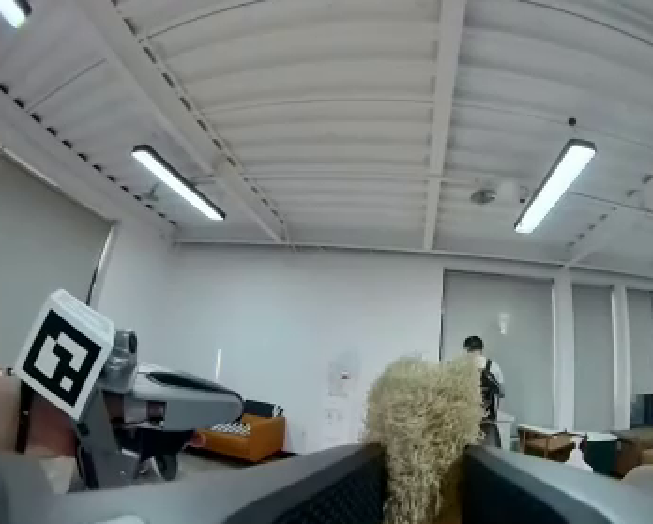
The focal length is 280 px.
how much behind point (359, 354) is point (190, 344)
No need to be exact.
0.7 m
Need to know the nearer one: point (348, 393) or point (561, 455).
point (561, 455)
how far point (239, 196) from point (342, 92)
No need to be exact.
1.6 m
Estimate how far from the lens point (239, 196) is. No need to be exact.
3.0 m
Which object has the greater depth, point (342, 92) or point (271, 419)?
point (271, 419)
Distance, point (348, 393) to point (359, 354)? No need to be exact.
0.5 m
